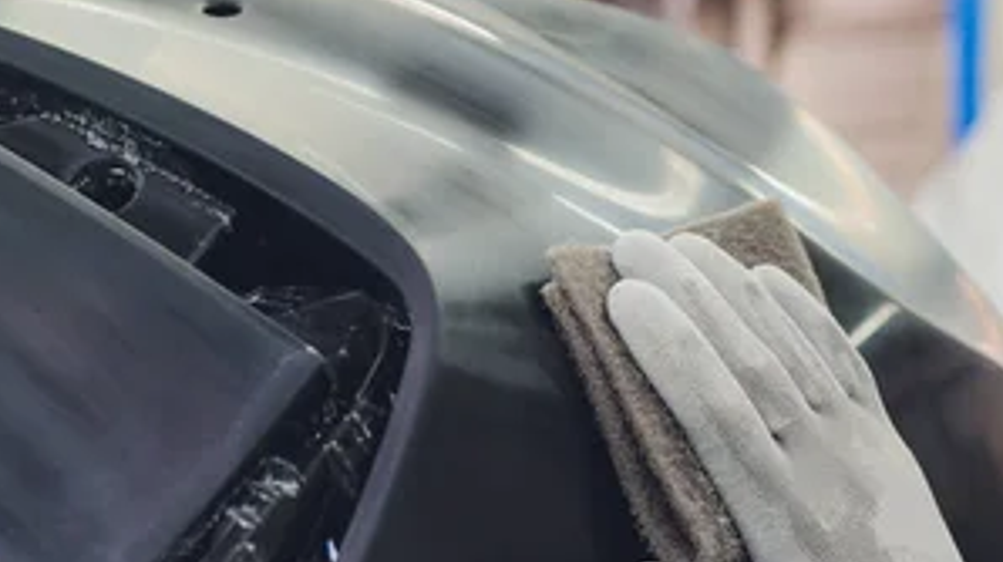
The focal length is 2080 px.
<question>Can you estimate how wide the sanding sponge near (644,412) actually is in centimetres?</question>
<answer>about 10.6 centimeters</answer>
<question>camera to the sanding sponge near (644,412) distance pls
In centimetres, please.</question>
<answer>about 65.6 centimeters</answer>
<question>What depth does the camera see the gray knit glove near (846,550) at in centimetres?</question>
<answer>about 65.9 centimeters</answer>
